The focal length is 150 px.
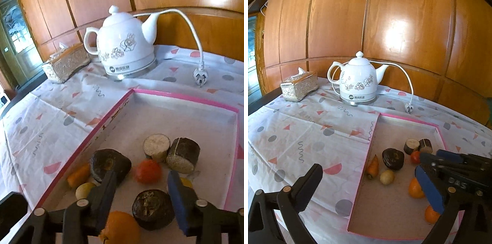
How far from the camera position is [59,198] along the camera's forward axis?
174 mm

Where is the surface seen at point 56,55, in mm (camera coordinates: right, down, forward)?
(-254, -254, 491)

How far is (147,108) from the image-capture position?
0.257 meters

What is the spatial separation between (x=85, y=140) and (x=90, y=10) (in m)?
0.586

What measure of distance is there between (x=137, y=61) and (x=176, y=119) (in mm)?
197

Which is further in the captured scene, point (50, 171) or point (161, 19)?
point (161, 19)

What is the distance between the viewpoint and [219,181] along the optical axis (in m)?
0.133

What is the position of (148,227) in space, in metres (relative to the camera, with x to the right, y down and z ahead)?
(0.022, 0.097, 0.112)

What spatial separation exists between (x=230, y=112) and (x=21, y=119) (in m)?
0.555

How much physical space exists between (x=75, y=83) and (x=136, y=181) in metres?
0.390

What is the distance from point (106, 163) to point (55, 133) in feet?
0.583

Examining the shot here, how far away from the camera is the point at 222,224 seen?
1.96 inches

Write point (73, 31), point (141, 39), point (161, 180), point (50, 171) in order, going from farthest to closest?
point (73, 31)
point (141, 39)
point (50, 171)
point (161, 180)

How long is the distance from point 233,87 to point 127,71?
25.4 cm

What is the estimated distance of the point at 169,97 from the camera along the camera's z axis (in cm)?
23.2

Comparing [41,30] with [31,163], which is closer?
[31,163]

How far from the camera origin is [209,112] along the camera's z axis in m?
0.197

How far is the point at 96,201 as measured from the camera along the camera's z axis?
3.06 inches

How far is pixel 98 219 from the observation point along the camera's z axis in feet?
0.216

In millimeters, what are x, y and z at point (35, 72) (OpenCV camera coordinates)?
(-2426, -1408, 3504)

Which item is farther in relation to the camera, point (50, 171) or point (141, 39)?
point (141, 39)

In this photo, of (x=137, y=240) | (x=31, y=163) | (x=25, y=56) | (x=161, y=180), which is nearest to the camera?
(x=137, y=240)

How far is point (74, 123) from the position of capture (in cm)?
29.6
